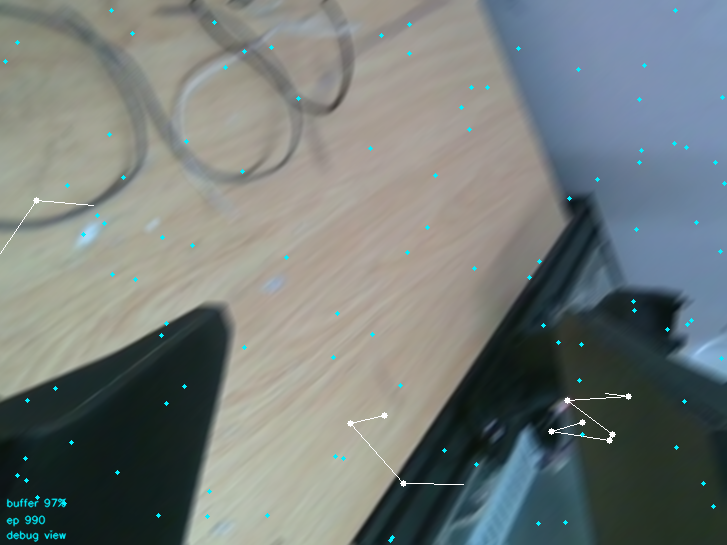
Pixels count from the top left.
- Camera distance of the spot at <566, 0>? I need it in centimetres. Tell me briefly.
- Maybe 68.4 centimeters.
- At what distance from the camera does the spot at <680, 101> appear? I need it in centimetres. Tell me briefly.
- I'd estimate 67.4 centimeters.
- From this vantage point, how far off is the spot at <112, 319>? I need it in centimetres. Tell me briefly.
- Looks like 31.0 centimeters.
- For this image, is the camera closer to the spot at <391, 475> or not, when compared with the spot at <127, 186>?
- no
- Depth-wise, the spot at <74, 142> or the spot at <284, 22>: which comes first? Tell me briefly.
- The spot at <74, 142> is nearer the lens.
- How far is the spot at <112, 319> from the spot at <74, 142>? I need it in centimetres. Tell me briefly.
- approx 9.1 centimeters
